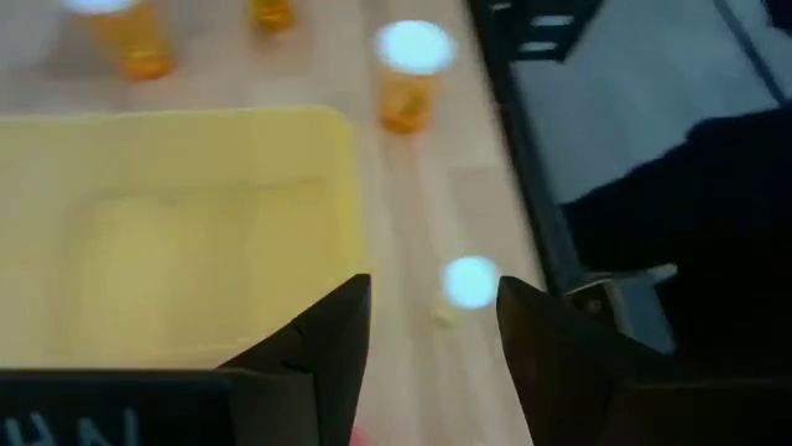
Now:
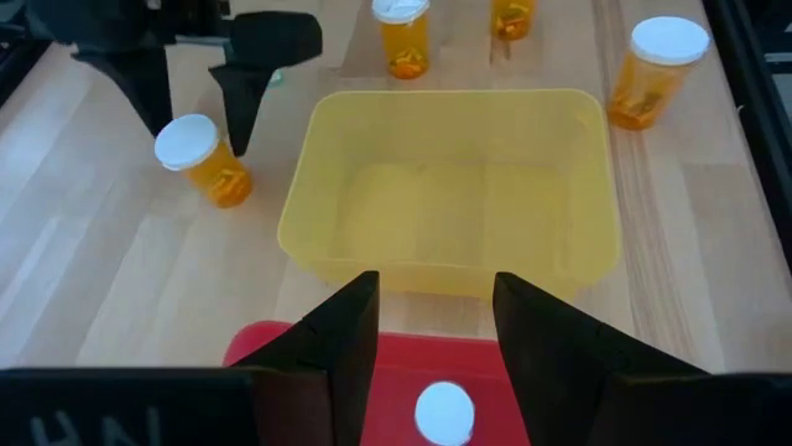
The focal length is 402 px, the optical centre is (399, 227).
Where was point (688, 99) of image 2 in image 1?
[453, 99]
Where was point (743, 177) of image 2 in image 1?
[499, 177]
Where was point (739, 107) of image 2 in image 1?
[499, 103]
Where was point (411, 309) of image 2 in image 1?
hidden
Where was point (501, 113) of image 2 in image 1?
[247, 135]
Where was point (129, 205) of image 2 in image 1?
out of view
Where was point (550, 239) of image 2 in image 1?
[325, 269]
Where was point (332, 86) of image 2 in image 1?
[34, 91]
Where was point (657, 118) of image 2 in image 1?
[425, 121]
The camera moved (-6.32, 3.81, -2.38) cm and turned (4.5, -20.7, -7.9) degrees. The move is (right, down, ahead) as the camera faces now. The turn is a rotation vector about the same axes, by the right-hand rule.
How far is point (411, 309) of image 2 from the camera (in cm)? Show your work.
Same point in image 1: hidden, so can't triangulate
Depth by eye: about 27.0 cm
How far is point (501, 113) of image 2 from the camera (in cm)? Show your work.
Same point in image 1: (247, 135)
Lens distortion: small
Without the rotation = (247, 135) rotated by (-4.5, 20.7, 7.9) degrees = (410, 164)
Parallax in x = 410 - 501 = -91 px
Pixels from centre = 410 - 399 = 11 px
Depth = (focal length * move right - pixels from centre * move ahead) / parallax = (402 * (-6.32) - 11 * (-2.38)) / (-91) = (-2540.64 - (-26.18)) / (-91) = -2514.46 / (-91) = 27.6 cm
